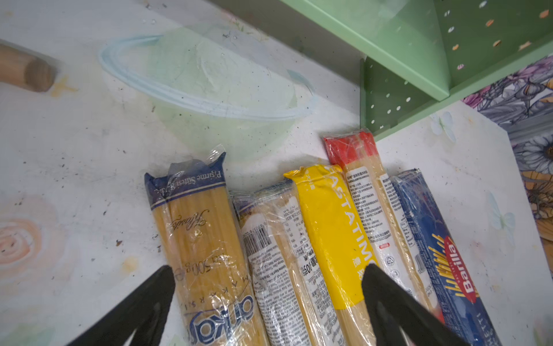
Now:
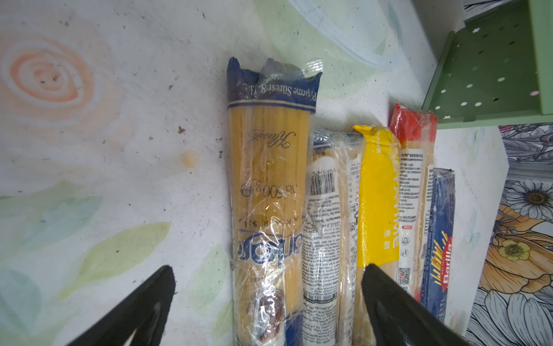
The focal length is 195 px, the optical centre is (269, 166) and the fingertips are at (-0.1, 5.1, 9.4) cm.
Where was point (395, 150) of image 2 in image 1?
[333, 178]
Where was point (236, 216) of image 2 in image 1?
[179, 302]
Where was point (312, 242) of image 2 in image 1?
[264, 302]
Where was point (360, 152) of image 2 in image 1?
[292, 196]
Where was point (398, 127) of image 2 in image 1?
[334, 155]
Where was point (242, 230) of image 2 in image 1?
[186, 314]
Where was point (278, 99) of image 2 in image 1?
[186, 190]
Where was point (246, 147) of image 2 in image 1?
[171, 237]
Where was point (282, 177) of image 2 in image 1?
[208, 251]
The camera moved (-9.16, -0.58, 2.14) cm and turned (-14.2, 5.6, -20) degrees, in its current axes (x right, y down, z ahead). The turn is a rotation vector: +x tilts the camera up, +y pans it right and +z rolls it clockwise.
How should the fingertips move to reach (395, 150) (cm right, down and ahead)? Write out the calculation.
Same point in image 1: (333, 178)
Lens distortion: small
Without the rotation = (333, 178) rotated by (14.2, -5.6, 20) degrees = (313, 148)
Parallax in x = 313 - 395 = -82 px
Pixels from centre = 313 - 269 = 44 px
Depth = (focal length · move right - pixels from centre · move ahead) / parallax = (195 · (-9.16) - 44 · 2.14) / (-82) = (-1786.2 - 94.16) / (-82) = -1880.36 / (-82) = 22.9 cm
Right of the camera ≈ 14.9 cm
Down from the camera ≈ -1.7 cm
From the fingertips = (right, down, depth) - fingertips = (14.9, -1.7, 22.9) - (-0.1, 5.1, 9.4) = (15.0, -6.8, 13.5) cm
Is that point where the fingertips would close? no
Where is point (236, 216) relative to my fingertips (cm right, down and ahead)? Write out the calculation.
Same point in image 1: (179, 302)
Lens distortion: small
Without the rotation = (179, 302) rotated by (14.2, -5.6, 20) degrees = (135, 208)
Parallax in x = 135 - 236 = -101 px
Pixels from centre = 135 - 269 = -134 px
Depth = (focal length · move right - pixels from centre · move ahead) / parallax = (195 · (-9.16) - (-134) · 2.14) / (-101) = (-1786.2 - (-286.76)) / (-101) = -1499.44 / (-101) = 14.8 cm
Right of the camera ≈ -2.5 cm
Down from the camera ≈ 3.6 cm
From the fingertips = (right, down, depth) - fingertips = (-2.5, 3.6, 14.8) - (-0.1, 5.1, 9.4) = (-2.4, -1.5, 5.4) cm
Is that point where the fingertips would close? no
